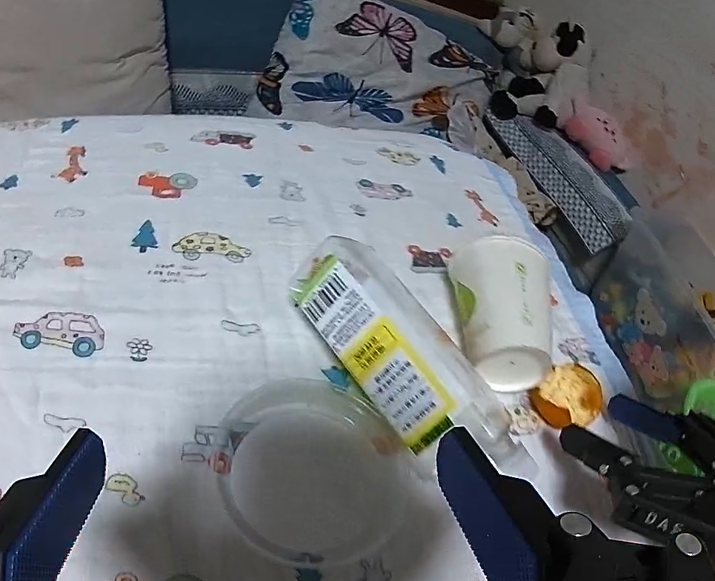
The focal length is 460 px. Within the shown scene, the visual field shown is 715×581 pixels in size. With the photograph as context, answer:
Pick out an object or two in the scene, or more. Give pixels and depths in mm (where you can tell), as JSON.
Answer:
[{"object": "orange peel", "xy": [570, 393], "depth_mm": 278}, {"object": "bed sheet", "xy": [92, 279], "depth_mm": 241}, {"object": "white paper cup", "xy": [503, 310], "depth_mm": 265}, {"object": "clear round lid", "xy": [307, 484]}, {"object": "clear bottle", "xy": [381, 345]}]

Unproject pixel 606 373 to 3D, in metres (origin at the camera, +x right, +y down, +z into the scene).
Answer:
(0.211, 0.065, 0.337)

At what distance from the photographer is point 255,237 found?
31.0cm

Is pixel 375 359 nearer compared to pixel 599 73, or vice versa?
pixel 375 359

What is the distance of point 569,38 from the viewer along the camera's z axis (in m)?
1.028

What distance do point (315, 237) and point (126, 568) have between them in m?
0.247

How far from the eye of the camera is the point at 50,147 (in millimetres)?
312

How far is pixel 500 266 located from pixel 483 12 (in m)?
1.525

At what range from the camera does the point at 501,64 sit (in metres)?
1.224

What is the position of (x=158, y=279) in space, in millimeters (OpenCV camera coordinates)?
(-120, -7, 258)

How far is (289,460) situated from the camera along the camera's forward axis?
211mm

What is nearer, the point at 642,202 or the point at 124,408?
the point at 124,408

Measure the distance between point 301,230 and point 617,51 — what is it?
1.256 m

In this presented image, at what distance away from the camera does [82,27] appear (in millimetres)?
693

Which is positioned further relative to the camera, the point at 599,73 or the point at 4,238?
the point at 599,73

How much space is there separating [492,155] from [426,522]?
1.032 meters

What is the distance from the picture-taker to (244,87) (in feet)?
3.366

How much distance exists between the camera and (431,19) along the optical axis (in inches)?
43.96
